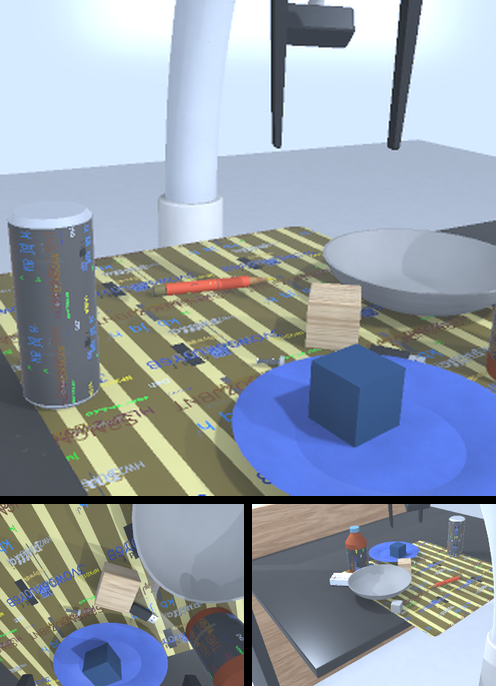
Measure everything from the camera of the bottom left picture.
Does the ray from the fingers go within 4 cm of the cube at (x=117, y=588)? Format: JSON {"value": true}
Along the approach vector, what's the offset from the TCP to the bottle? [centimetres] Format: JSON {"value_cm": 7.7}
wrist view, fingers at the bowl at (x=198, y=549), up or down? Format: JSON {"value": "up"}
